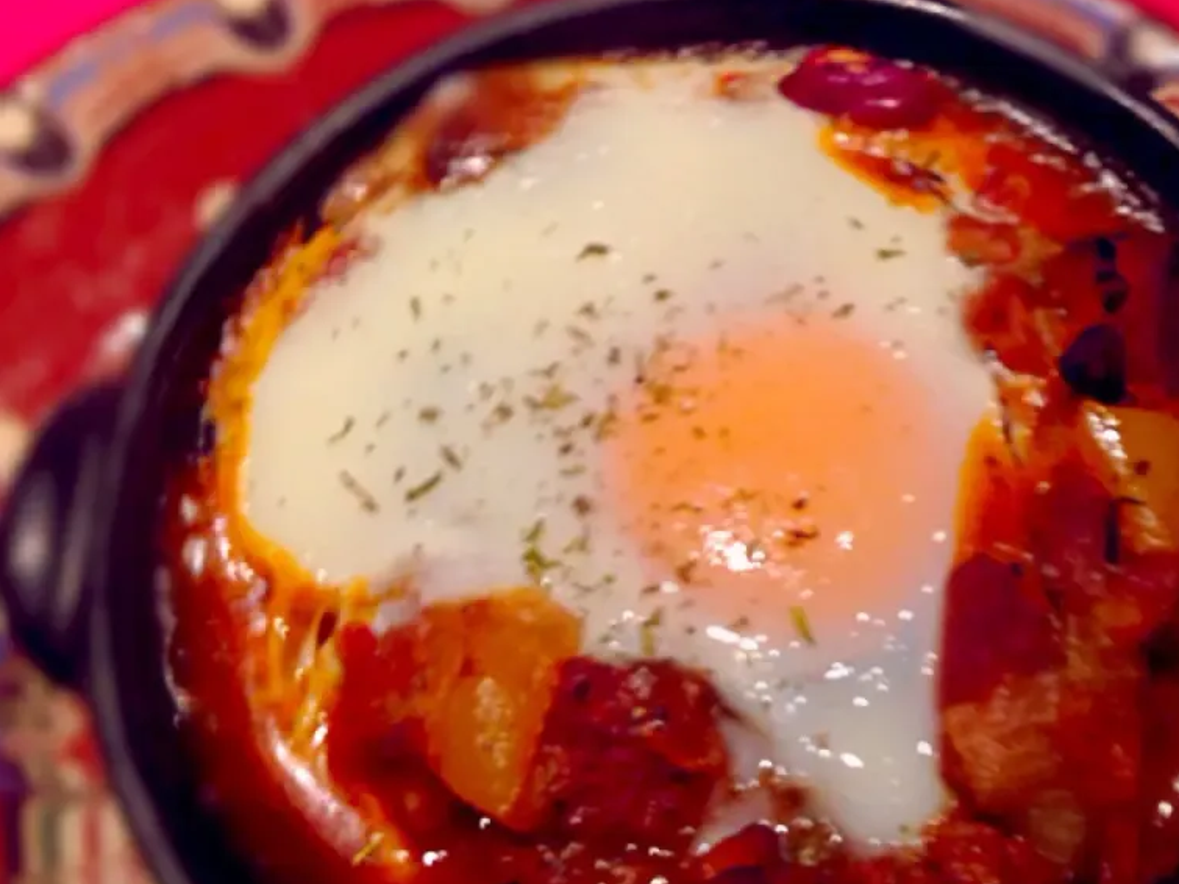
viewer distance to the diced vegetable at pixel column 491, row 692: 0.298 meters
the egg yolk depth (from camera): 0.313 meters
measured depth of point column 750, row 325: 0.325 meters
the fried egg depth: 0.316 meters
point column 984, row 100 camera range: 0.357 meters
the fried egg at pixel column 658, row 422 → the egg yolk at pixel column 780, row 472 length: 0.017 meters
